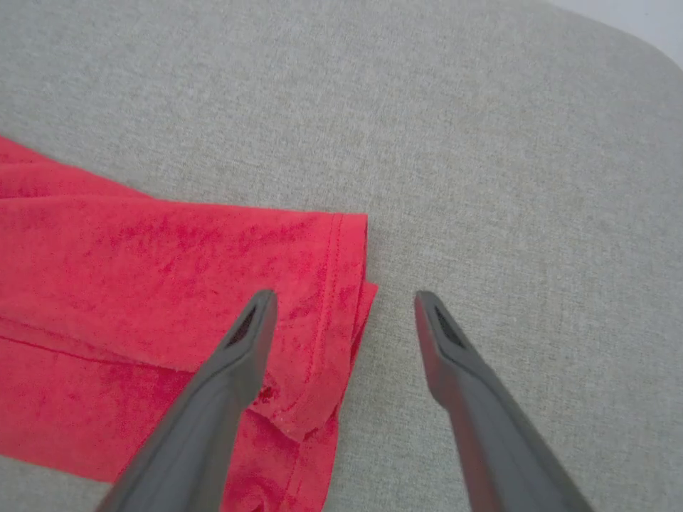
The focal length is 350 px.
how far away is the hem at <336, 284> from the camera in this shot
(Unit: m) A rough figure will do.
0.17 m

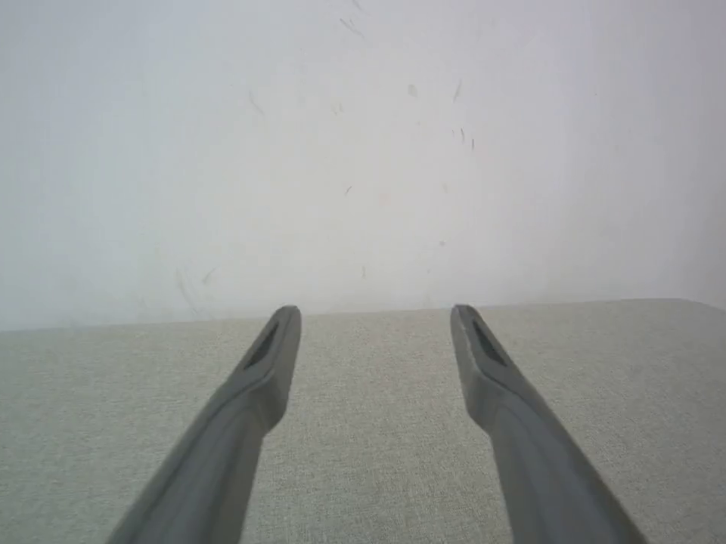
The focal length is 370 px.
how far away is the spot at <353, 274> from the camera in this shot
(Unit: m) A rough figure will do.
0.57 m

